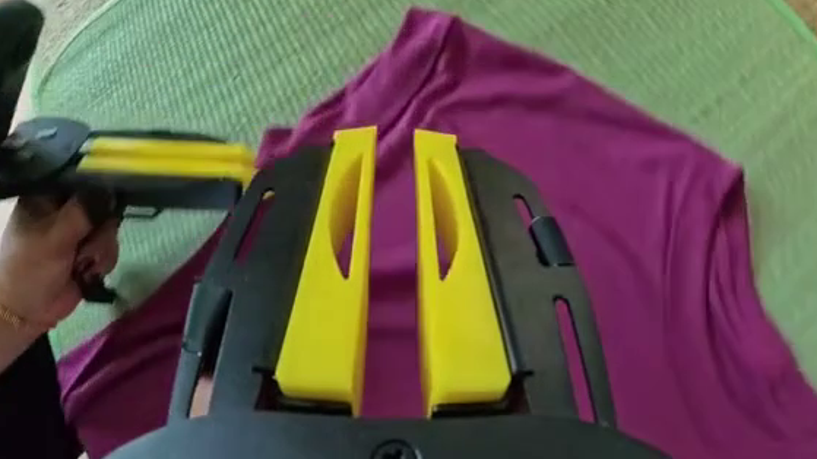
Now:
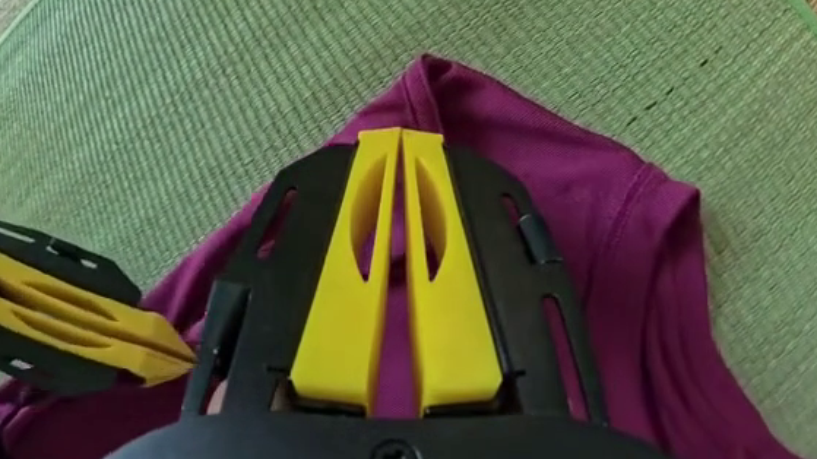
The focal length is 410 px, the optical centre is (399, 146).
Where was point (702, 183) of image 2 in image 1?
[742, 167]
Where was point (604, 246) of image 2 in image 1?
[678, 205]
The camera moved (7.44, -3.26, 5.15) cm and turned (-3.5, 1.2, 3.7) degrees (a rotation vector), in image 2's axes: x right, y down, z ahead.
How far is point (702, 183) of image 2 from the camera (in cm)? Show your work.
Same point in image 1: (742, 167)
Lens distortion: too large to triangulate
Estimated depth ≈ 16.9 cm
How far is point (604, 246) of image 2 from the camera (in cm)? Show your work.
Same point in image 1: (678, 205)
Lens distortion: too large to triangulate
Estimated depth ≈ 16.6 cm
